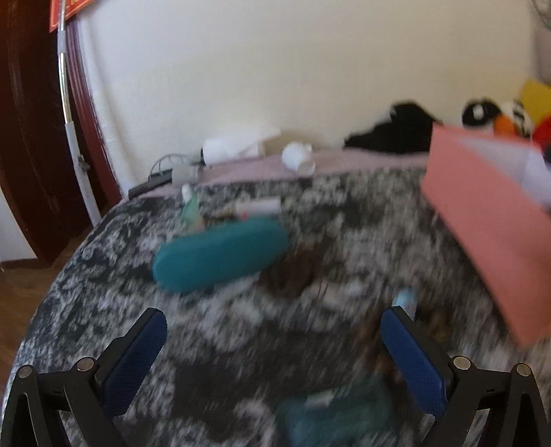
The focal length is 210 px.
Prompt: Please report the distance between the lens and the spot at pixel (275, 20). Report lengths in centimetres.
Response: 47.5

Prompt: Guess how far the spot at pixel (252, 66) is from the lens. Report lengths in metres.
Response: 0.559

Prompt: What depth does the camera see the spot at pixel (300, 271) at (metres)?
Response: 0.293

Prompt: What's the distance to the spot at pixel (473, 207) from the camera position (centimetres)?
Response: 25.2

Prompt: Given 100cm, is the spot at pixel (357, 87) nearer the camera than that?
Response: Yes

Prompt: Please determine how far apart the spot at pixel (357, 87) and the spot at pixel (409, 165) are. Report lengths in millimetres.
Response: 274

